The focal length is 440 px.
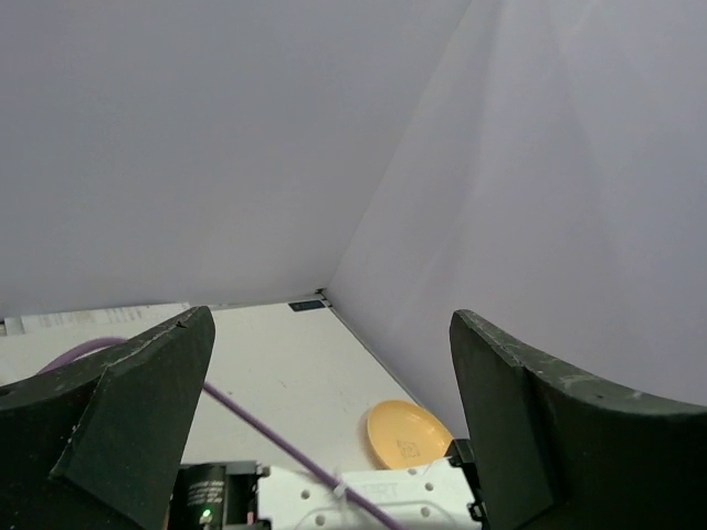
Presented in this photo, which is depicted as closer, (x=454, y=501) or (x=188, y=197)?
(x=454, y=501)

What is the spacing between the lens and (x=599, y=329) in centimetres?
76.6

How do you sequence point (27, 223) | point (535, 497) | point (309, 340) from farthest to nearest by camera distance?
point (309, 340)
point (27, 223)
point (535, 497)

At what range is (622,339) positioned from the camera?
2.434ft

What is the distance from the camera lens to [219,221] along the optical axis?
87.0 cm

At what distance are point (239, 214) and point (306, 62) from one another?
0.321 metres

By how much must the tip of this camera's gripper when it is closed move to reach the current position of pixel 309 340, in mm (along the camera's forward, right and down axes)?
(850, -76, 147)

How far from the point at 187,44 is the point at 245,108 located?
14.4 centimetres

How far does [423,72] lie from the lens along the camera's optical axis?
952 mm

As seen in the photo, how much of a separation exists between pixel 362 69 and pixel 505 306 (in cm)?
55.3

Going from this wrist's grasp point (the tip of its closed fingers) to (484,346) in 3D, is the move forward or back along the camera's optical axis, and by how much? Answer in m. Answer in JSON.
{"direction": "back", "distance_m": 0.038}

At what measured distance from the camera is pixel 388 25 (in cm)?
81.7

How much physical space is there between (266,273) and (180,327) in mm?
941

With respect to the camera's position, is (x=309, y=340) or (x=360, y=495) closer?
(x=360, y=495)

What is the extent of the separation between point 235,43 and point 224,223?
0.342 meters

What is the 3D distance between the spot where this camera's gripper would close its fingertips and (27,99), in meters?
0.620

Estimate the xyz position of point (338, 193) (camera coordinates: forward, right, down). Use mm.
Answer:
(1034, -16, -180)

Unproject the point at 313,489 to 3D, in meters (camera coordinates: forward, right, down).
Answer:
(0.337, -0.025, 0.172)

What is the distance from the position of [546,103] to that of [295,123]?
1.562 ft

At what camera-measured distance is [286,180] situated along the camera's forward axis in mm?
911

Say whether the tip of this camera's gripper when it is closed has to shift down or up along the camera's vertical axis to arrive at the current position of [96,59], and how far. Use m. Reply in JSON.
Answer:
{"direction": "up", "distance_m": 0.298}

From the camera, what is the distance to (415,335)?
3.389 feet

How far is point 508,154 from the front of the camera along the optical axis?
0.868 m

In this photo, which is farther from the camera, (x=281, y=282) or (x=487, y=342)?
(x=281, y=282)

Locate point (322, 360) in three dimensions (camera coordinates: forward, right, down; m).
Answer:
(0.959, -0.051, 0.201)

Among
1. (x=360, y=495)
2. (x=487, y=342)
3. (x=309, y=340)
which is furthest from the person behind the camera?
(x=309, y=340)

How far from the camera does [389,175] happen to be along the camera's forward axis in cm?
107.7
